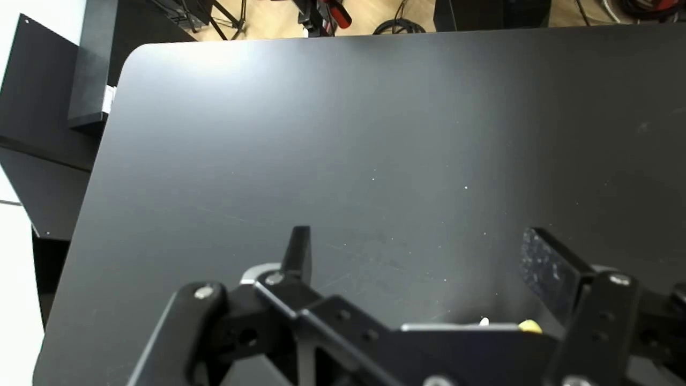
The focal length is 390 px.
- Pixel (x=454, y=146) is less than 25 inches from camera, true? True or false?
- true
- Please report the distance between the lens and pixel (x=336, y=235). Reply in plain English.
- The depth at pixel (x=336, y=235) is 21.0 inches.
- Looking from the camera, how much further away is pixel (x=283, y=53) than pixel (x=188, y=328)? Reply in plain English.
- From the camera, pixel (x=283, y=53) is more distant than pixel (x=188, y=328) by 21.2 inches.
